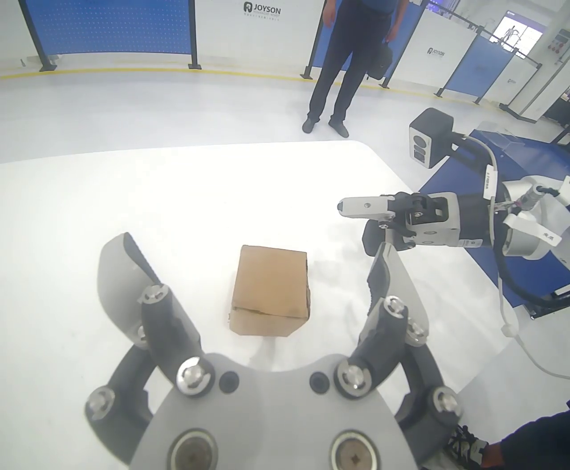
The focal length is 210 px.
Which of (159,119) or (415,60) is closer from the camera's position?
(159,119)

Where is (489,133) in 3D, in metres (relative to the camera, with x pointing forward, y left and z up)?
(0.517, -0.559, 0.268)

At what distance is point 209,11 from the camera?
6.794ft

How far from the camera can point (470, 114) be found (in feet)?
11.362

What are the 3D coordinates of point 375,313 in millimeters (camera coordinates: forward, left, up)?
(83, -39, -31)

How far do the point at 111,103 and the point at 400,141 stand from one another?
2.866 m

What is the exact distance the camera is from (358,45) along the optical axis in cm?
142.0

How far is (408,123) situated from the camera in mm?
2605

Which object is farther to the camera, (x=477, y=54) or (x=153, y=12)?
(x=477, y=54)

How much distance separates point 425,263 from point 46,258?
24.69 inches

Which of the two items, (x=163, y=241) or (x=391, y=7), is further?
(x=391, y=7)

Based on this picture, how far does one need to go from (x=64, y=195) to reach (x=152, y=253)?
20.1cm

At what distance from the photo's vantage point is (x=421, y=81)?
3.314 meters

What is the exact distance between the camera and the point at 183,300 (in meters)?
0.285

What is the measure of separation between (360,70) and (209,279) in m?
1.959

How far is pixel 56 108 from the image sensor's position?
1643mm

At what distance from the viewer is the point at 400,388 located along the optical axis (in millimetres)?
271

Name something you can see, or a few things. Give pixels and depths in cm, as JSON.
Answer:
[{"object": "carton", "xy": [269, 289], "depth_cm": 23.0}, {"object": "table", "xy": [179, 200], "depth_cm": 38.3}]
